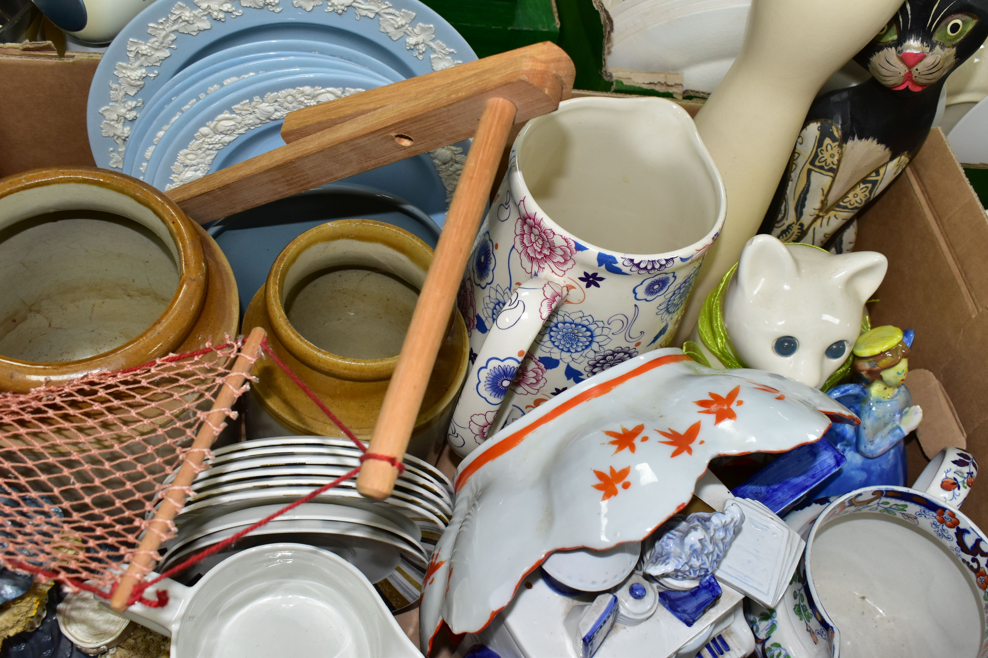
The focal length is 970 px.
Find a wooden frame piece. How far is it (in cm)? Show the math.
Pixel: (382, 128)
Edge pixels: (178, 202), (569, 60)
Size in pixels = √((569 - 178)² + (202 - 60)²) = 416 px
Physical size ≈ 24.1 cm
Distance = focal length · physical size / size in pixels = 970 · 24.1 / 416 = 56.2 cm
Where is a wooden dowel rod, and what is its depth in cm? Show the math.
Pixel: (437, 301)
Edge pixels: (371, 496), (505, 100)
Size in pixels = √((505 - 371)² + (496 - 100)²) = 418 px
Physical size ≈ 20.1 cm
Distance = focal length · physical size / size in pixels = 970 · 20.1 / 418 = 46.6 cm
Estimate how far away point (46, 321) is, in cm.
65.5
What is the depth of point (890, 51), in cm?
61.9
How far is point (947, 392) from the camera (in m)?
0.702
